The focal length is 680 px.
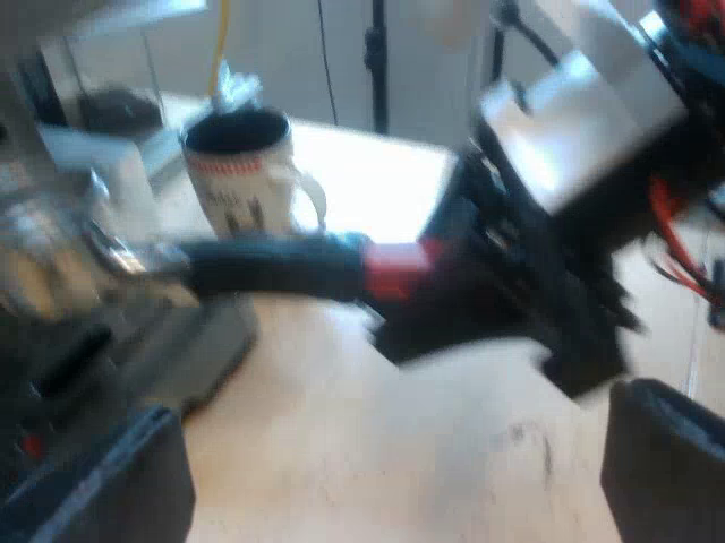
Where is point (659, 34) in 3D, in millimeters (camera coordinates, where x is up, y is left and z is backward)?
(73, -83, -199)

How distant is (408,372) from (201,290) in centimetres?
19.4

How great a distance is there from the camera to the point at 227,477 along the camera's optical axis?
0.39m

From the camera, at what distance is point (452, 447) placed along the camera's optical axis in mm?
407

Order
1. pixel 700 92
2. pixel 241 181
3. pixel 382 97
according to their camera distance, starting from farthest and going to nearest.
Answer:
pixel 382 97 > pixel 241 181 > pixel 700 92

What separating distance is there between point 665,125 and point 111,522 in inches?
6.83

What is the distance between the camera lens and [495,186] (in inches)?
9.18

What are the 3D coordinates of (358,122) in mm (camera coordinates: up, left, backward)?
(299, 24, -1236)

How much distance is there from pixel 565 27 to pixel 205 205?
35.1 centimetres

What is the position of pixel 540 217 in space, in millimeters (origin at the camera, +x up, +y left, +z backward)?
(22, -51, -209)

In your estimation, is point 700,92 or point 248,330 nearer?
point 700,92

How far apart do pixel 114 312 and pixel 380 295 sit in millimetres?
214

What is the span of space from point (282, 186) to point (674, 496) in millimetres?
430

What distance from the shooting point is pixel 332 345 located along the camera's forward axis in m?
0.47

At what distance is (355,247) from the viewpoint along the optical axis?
273mm

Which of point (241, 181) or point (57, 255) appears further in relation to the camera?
point (241, 181)

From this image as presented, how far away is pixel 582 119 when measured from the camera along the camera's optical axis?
20.9 centimetres

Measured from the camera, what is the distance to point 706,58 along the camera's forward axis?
18.9 cm

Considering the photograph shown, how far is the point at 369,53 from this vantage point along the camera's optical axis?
1.10 meters

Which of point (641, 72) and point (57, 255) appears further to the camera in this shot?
point (57, 255)

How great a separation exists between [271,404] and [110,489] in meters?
0.35

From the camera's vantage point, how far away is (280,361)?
1.519 ft

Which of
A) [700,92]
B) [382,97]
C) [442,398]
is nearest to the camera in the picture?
[700,92]
